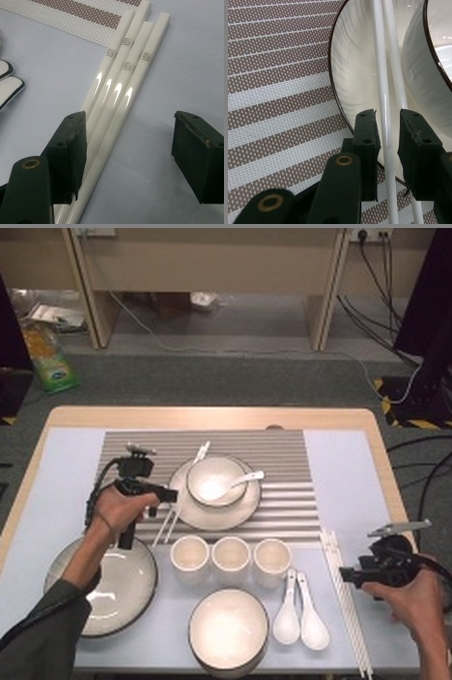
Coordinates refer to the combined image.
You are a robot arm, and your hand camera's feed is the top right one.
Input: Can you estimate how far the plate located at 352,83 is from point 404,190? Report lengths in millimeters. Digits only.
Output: 85
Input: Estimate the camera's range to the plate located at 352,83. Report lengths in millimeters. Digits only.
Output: 148
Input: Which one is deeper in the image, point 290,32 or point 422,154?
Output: point 290,32
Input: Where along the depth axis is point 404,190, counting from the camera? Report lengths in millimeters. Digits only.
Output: 144
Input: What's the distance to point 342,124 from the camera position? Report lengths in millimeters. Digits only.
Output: 151
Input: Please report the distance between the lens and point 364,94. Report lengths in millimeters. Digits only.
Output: 151
